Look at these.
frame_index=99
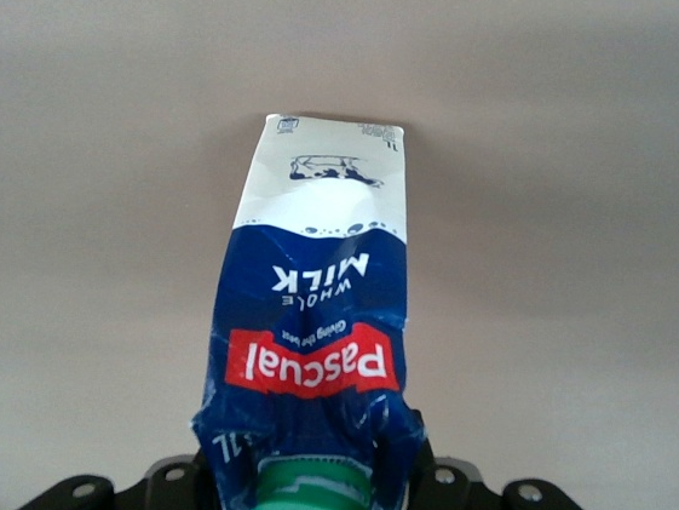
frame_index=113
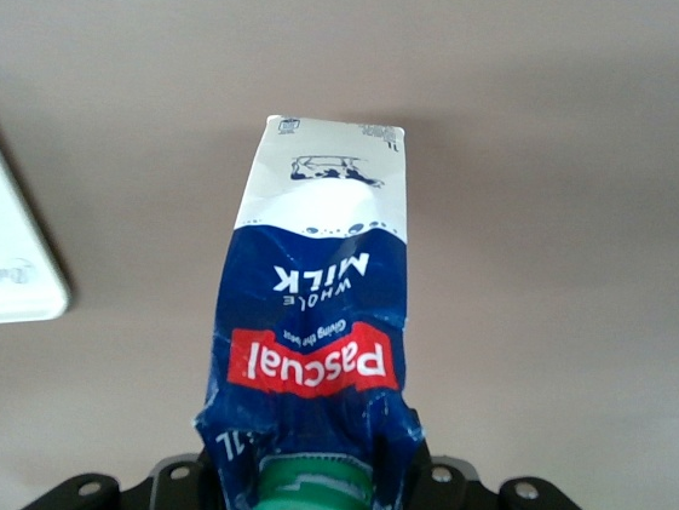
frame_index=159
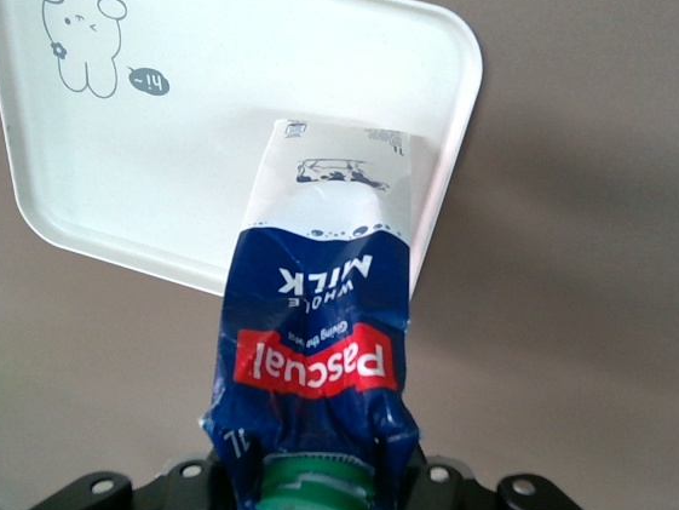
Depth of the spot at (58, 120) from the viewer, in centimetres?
Roughly 34.1 centimeters.
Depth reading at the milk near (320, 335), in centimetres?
Roughly 14.1 centimeters.
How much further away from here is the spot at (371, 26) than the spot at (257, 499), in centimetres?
Roughly 15.0 centimeters.
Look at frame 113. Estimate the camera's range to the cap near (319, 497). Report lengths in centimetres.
Roughly 11.3 centimeters.
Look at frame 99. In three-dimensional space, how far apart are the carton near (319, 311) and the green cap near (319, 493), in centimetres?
Roughly 5.3 centimeters.
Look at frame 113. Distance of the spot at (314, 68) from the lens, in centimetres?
Roughly 33.6 centimeters.
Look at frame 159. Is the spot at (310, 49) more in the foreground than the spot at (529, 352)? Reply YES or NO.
YES.
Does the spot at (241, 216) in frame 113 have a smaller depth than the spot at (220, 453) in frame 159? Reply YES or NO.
NO.
